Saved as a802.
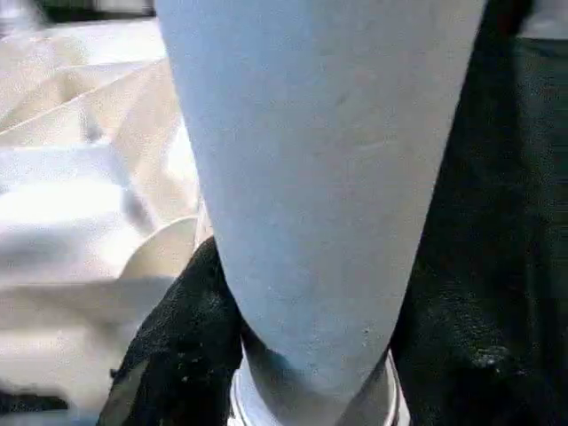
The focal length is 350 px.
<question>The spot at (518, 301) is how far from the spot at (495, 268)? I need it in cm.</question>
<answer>I get 2.9 centimetres.</answer>
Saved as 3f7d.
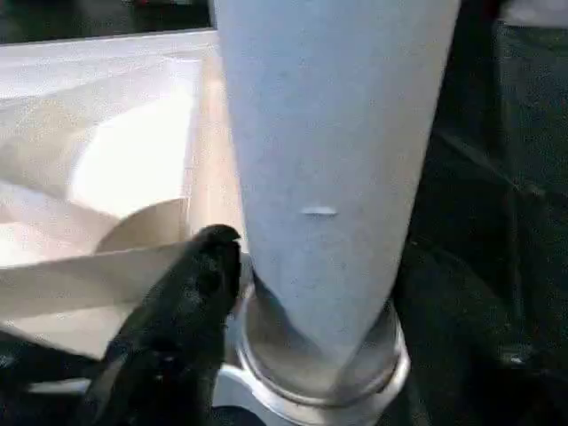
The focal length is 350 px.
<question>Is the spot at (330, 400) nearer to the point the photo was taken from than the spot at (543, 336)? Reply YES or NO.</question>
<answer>YES</answer>
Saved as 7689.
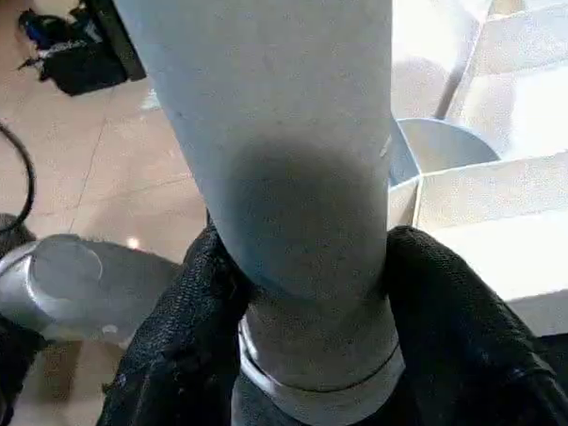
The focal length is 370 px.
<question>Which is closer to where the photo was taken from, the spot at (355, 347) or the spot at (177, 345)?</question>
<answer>The spot at (177, 345) sits closer.</answer>
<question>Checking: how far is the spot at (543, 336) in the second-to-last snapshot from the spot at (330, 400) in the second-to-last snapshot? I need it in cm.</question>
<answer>That's roughly 17.8 centimetres.</answer>
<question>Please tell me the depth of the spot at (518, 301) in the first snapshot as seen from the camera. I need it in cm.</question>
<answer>Close to 23.4 centimetres.</answer>
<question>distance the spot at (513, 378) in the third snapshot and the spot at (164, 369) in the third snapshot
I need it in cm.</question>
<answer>About 6.0 centimetres apart.</answer>
